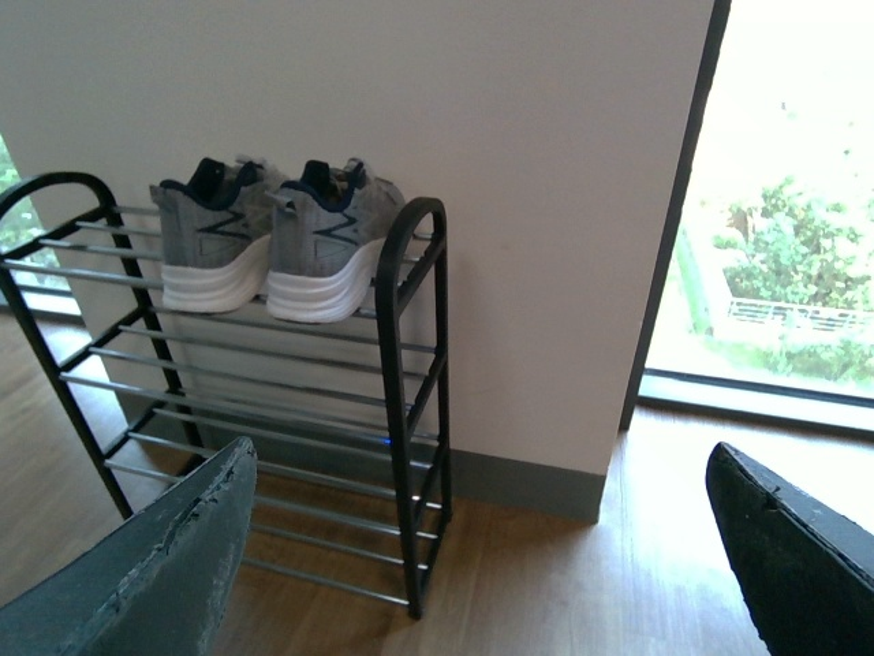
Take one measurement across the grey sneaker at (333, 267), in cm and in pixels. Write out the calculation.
Actual span ~ 14.5 cm
Edge pixels: (330, 322), (340, 169)
Apparent span = sqrt((340 - 330)**2 + (322 - 169)**2) = 153 px
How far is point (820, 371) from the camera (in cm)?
107.4
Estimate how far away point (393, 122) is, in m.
0.538
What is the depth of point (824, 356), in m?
1.054
